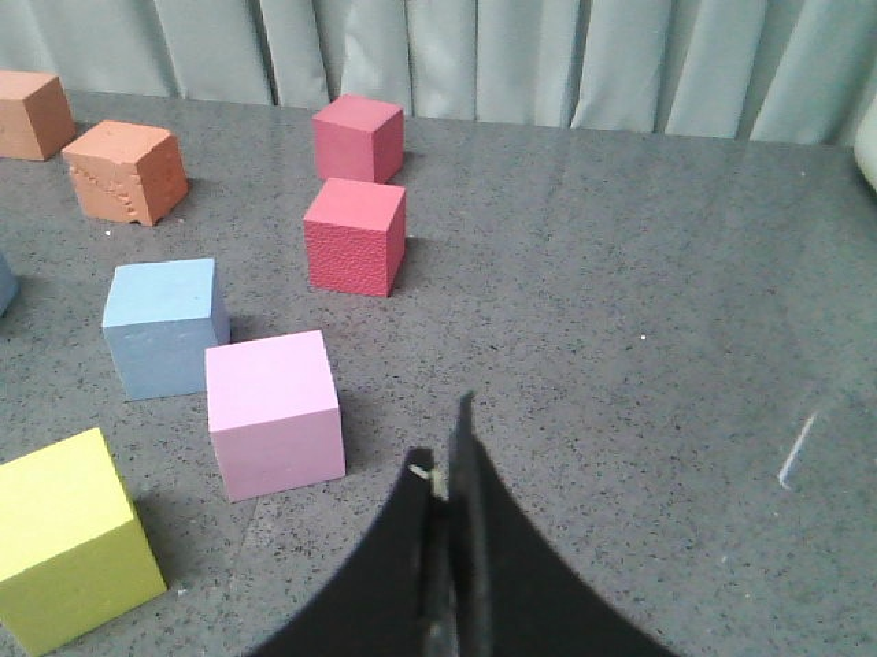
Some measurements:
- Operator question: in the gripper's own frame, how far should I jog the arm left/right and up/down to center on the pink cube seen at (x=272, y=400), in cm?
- 8.6 centimetres left and 8.9 centimetres down
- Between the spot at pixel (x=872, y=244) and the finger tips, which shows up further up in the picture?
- the spot at pixel (x=872, y=244)
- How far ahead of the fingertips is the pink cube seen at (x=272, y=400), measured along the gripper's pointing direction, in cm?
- around 20.4 centimetres
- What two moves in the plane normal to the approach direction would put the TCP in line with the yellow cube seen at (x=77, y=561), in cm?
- 15.1 centimetres left and 12.3 centimetres down
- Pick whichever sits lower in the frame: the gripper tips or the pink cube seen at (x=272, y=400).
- the gripper tips
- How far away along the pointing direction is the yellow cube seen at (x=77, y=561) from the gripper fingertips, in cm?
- around 12.7 centimetres
